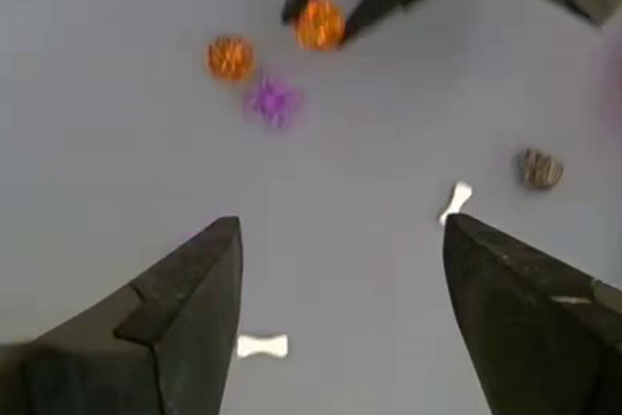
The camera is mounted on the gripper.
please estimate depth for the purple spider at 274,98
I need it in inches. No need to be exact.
10

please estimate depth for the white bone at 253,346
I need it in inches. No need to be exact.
10

